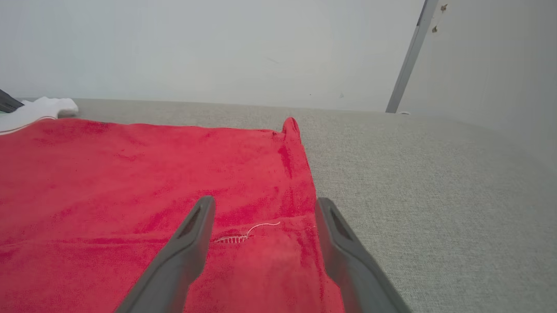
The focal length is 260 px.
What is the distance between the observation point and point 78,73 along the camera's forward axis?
0.500 metres

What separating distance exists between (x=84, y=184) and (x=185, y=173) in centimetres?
8.6

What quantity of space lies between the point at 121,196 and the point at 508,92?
0.749m

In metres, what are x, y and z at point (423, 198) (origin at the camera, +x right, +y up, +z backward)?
(0.131, -0.039, -0.239)

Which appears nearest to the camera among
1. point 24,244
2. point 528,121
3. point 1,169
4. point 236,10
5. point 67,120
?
point 24,244

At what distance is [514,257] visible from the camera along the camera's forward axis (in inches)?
7.76

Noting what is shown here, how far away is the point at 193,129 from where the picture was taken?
28.8 cm

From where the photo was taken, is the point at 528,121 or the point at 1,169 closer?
the point at 1,169

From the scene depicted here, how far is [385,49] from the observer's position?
0.499 m

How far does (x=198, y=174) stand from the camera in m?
0.227

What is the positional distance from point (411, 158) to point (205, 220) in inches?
10.18

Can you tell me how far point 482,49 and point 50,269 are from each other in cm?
72.3

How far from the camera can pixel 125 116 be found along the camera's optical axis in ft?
1.078

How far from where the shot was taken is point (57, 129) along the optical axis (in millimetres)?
270

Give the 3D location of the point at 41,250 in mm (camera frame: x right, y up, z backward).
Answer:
(-166, -66, -164)

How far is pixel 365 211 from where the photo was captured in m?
0.219

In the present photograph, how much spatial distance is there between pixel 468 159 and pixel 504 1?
15.31 inches

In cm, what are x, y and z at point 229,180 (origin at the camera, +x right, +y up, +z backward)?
(-4.3, -2.1, -22.2)

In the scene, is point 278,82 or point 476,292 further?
point 278,82

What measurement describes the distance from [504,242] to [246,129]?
256mm

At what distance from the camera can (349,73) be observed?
523 mm

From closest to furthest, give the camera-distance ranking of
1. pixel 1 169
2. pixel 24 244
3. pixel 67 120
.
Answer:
pixel 24 244 → pixel 1 169 → pixel 67 120
